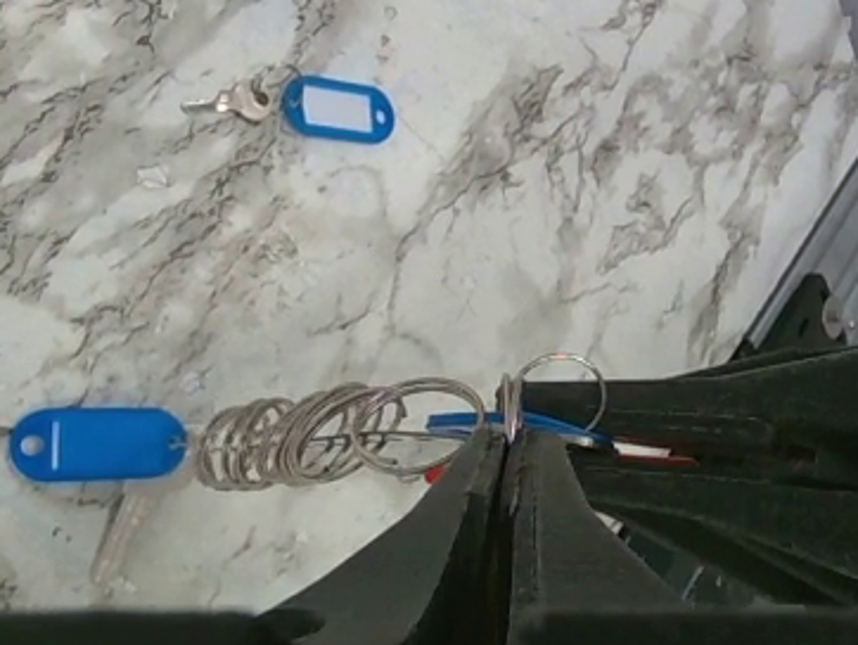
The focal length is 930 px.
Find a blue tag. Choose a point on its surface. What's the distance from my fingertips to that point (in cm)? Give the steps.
Where the fingertips would meet: at (511, 448), depth ≈ 14.9 cm
Blue tag: at (323, 107), depth ≈ 34.3 cm
Forward = object depth - fingertip depth = 34.3 - 14.9 = 19.4 cm
Right of the fingertips ≈ -7.9 cm
Down from the fingertips ≈ -10.1 cm
Total distance = √(forward² + right² + down²) = √(19.4² + (-7.9)² + (-10.1)²) = 23.3 cm
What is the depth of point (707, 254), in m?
0.54
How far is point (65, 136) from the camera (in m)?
0.28
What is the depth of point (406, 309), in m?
0.38
